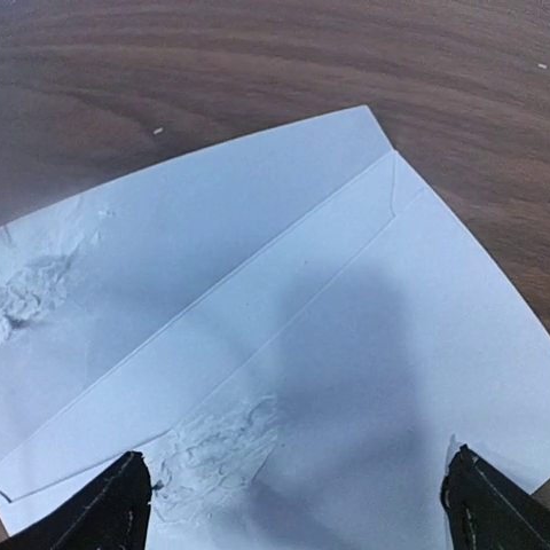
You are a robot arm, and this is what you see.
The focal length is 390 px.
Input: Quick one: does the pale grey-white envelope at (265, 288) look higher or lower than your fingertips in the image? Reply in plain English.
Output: The pale grey-white envelope at (265, 288) is higher in the image.
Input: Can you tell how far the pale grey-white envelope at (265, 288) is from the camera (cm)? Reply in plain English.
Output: The camera sees the pale grey-white envelope at (265, 288) at a depth of 12 cm.
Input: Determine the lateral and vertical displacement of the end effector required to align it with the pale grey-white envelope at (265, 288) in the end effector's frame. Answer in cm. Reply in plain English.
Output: The alignment correction needed for the pale grey-white envelope at (265, 288) in the gripper's frame is 1 cm left and 4 cm up.
